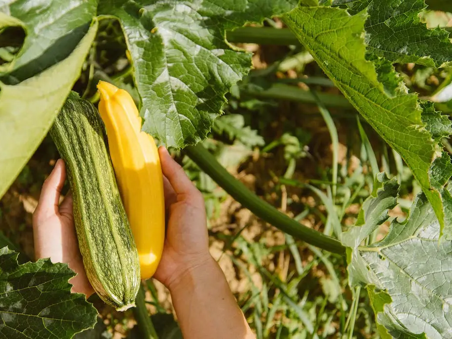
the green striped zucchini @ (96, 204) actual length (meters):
0.250
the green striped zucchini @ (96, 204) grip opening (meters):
0.053
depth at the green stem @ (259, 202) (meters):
0.778
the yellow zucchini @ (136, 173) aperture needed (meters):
0.051
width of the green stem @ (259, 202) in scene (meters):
0.019
